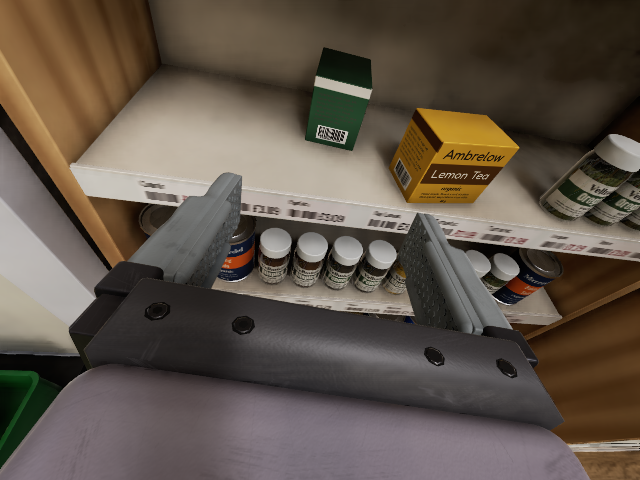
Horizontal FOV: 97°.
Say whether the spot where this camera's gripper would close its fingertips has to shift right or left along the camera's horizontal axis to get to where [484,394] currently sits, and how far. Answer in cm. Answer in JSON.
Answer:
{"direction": "right", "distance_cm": 3.1}

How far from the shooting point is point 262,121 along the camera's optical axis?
349 mm

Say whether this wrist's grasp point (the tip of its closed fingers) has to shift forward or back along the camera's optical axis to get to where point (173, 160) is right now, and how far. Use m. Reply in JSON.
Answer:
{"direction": "forward", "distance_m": 0.122}

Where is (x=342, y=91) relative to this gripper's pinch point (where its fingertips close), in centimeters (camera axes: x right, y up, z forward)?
(2.0, 14.2, 14.0)

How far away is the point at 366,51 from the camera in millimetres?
386

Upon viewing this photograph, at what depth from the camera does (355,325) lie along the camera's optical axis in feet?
0.217

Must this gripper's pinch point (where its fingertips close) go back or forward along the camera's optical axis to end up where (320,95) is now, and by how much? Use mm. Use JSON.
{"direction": "forward", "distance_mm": 145}

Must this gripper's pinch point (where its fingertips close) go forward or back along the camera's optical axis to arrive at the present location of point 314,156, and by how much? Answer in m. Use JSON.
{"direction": "forward", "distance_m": 0.171}

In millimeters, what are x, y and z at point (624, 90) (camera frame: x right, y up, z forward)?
(468, 230, 433)

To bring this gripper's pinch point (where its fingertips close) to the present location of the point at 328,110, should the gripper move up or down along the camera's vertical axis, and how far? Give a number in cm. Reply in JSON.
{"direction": "up", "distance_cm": 13.0}

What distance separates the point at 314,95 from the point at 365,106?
5.6 centimetres

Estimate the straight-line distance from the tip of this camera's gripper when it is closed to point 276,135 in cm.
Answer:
22.1

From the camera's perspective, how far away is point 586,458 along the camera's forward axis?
96.9cm

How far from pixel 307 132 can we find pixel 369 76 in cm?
9.0

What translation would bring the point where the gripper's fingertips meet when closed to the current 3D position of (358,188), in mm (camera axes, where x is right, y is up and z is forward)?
(38, 43, 150)

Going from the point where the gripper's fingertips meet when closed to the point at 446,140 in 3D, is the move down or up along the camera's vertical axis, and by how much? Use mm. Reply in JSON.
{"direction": "up", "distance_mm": 75}

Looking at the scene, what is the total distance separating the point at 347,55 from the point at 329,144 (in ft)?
0.352

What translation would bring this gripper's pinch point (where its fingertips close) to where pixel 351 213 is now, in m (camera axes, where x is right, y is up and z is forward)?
(0.029, 0.015, 0.141)

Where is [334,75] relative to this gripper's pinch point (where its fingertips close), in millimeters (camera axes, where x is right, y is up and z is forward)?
(12, 157, 138)

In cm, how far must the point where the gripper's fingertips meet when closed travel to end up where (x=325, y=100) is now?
20.2
